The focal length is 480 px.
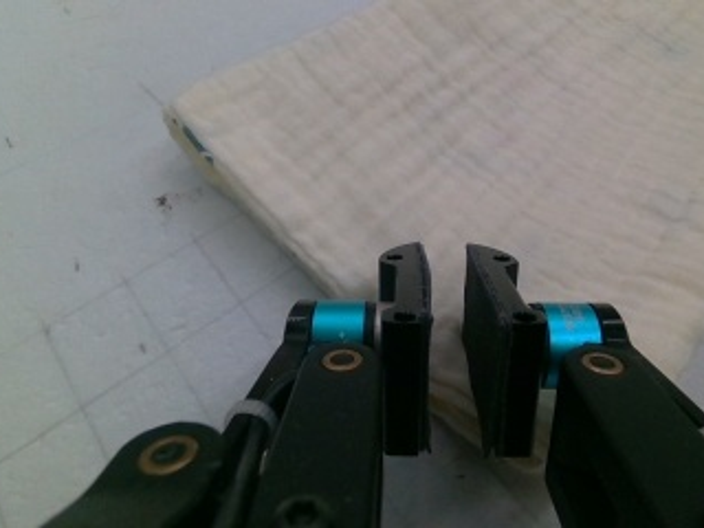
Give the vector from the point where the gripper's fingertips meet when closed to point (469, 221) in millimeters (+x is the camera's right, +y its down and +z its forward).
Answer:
(11, -19, 16)

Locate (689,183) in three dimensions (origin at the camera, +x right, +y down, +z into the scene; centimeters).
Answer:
(9.8, -2.3, 12.8)

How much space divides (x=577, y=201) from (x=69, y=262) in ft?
0.452

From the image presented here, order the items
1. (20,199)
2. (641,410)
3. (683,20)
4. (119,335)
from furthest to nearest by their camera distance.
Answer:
1. (683,20)
2. (20,199)
3. (119,335)
4. (641,410)

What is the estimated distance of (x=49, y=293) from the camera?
0.126 meters

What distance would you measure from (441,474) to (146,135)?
0.130 m

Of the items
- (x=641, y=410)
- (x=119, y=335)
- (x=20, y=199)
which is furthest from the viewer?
(x=20, y=199)

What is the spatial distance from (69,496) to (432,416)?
0.074 metres

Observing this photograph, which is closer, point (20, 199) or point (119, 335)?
point (119, 335)

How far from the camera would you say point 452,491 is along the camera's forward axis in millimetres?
94

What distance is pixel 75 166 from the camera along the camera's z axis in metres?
0.149

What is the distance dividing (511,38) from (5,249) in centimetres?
16.6

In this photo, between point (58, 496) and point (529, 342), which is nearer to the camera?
point (529, 342)

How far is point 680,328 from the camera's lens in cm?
10.5

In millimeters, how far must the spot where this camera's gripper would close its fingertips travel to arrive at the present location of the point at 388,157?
46

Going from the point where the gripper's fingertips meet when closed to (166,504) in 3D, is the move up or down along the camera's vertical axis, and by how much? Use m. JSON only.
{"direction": "down", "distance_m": 0.017}

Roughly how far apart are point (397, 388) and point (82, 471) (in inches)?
2.81

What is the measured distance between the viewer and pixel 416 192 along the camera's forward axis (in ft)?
0.433

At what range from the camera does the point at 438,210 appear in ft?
0.425

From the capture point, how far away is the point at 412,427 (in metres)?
0.075

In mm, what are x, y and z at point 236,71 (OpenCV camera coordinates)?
(-33, -56, 143)

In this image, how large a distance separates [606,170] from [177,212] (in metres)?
0.125

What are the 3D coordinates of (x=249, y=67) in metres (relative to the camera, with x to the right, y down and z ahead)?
(-0.030, -0.058, 0.144)

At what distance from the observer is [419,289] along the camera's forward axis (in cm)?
8.1

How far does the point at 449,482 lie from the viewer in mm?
95

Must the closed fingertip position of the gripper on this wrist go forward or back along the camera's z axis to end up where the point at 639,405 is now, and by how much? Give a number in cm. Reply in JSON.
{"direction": "back", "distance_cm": 5.6}
